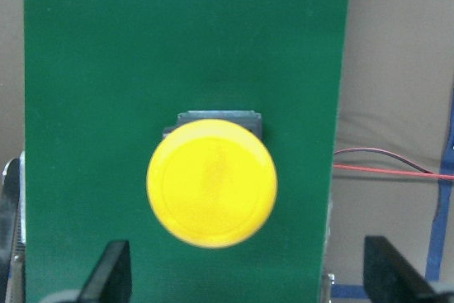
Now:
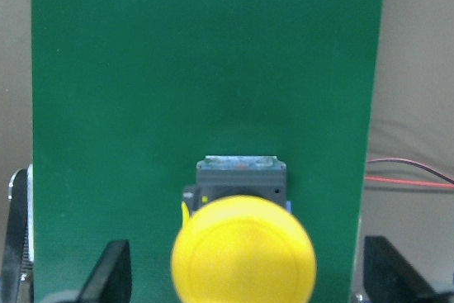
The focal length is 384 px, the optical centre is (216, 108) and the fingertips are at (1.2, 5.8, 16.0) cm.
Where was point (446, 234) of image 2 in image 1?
[419, 221]
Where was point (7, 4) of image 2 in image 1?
[2, 2]
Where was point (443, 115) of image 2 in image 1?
[415, 107]
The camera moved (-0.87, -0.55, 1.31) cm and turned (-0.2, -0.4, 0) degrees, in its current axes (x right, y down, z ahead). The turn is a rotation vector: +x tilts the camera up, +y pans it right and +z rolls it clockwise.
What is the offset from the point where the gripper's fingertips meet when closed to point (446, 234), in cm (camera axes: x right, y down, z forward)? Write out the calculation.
In image 1: (419, 221)
Lens distortion: small
Without the rotation = (419, 221) rotated by (0.2, 0.4, 0) degrees = (422, 220)
Shift in x = 422 - 446 = -24 px
Pixels from centre = 422 - 216 = 206 px
Depth = (focal length * move right - pixels from centre * move ahead) / shift = (384 * (-0.87) - 206 * 1.31) / (-24) = (-334.08 - 269.86) / (-24) = -603.94 / (-24) = 25.2 cm
Right of the camera = (x - centre x) * depth / focal length = (446 - 216) * 25.2 / 384 = 15.1 cm
Down from the camera = (y - centre y) * depth / focal length = (234 - 108) * 25.2 / 384 = 8.3 cm
From the fingertips = (right, down, depth) - fingertips = (15.1, 8.3, 25.2) - (1.2, 5.8, 16.0) = (13.9, 2.5, 9.2) cm
Would the fingertips close on that exact spot? no
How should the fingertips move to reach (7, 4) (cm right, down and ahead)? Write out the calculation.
In image 1: (2, 2)
Lens distortion: small
Without the rotation = (2, 2) rotated by (0.2, 0.4, 0) degrees = (5, 1)
Shift in y = 1 - 4 = -3 px, too small to triangulate
Depth ≈ 23.7 cm
Right of the camera = (x - centre x) * depth / focal length = (7 - 216) * 23.7 / 384 = -12.9 cm
Down from the camera = (y - centre y) * depth / focal length = (4 - 108) * 23.7 / 384 = -6.4 cm
From the fingertips = (right, down, depth) - fingertips = (-12.9, -6.4, 23.7) - (1.2, 5.8, 16.0) = (-14.1, -12.2, 7.7) cm
Would the fingertips close on that exact spot? no
